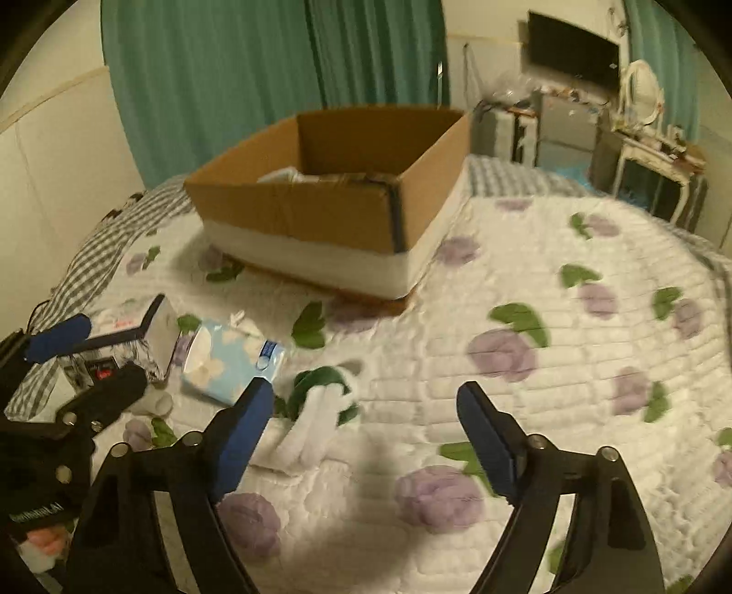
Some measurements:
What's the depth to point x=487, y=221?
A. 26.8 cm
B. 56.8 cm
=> A. 26.8 cm
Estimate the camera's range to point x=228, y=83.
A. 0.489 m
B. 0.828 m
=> B. 0.828 m
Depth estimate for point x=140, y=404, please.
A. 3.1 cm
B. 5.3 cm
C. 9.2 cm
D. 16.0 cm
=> D. 16.0 cm
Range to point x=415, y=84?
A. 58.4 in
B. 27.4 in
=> A. 58.4 in
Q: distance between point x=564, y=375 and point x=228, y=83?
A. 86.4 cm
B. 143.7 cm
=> B. 143.7 cm
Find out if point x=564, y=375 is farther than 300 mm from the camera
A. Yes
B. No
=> B. No
